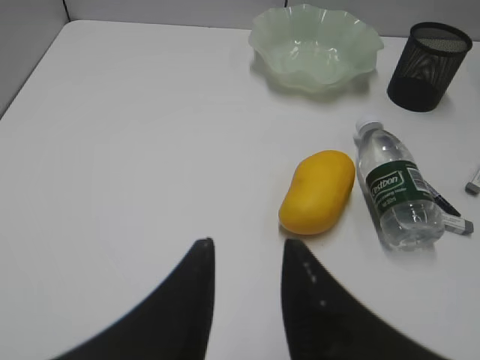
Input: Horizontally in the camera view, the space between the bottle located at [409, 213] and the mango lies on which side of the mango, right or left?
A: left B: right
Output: B
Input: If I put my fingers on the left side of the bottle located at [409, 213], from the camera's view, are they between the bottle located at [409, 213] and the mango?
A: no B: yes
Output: B
